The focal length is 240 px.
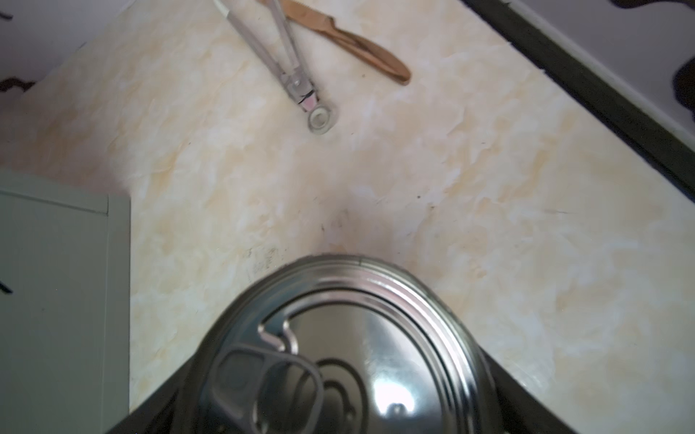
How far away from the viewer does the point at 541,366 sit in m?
0.148

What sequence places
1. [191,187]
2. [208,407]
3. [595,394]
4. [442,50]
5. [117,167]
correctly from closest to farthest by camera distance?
[208,407] < [595,394] < [442,50] < [191,187] < [117,167]

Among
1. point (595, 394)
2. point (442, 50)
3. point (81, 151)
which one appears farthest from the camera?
point (81, 151)

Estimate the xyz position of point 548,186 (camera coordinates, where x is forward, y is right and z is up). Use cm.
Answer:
(16.9, 14.7, 1.3)

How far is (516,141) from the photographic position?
0.181 m

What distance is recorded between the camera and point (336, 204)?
202mm

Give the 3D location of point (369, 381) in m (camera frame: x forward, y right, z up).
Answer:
(0.067, 0.009, -0.046)

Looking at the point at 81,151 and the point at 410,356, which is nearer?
the point at 410,356

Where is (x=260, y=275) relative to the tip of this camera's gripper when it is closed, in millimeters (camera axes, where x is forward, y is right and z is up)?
(109, -63, -4)

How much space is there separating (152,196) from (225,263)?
11.5cm

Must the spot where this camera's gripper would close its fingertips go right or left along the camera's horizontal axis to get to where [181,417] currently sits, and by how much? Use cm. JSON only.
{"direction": "left", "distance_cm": 3.7}

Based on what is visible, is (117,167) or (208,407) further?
(117,167)

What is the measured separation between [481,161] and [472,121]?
0.032 meters

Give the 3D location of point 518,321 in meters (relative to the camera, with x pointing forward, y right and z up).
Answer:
(0.156, 0.116, -0.069)

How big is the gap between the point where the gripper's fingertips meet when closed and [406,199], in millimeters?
123

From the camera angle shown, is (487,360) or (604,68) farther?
(604,68)

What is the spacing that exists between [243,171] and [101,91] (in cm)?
25.6

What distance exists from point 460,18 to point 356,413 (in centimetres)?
27.5

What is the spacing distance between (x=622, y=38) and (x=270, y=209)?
31.8 centimetres

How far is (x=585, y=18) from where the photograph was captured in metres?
0.211

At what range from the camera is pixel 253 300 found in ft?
0.234

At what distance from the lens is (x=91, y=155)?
11.44 inches

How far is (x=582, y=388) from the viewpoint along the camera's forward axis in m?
0.141

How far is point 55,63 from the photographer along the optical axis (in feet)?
1.259

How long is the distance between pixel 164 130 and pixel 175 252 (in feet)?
0.433

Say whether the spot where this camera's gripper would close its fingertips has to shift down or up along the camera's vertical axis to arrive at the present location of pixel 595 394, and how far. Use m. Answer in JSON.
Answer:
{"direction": "down", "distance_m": 0.051}

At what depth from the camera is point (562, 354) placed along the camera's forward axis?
0.481ft
